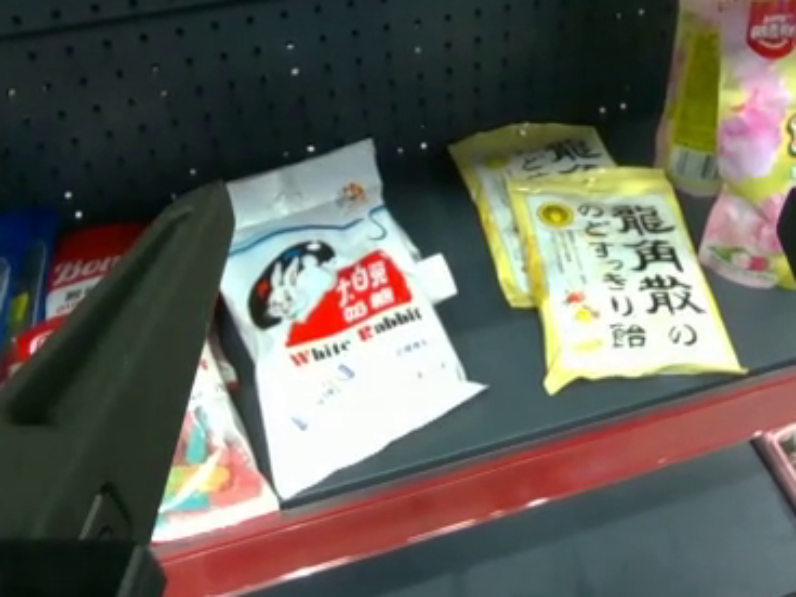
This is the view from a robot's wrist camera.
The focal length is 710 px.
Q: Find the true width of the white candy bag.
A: 0.122 meters
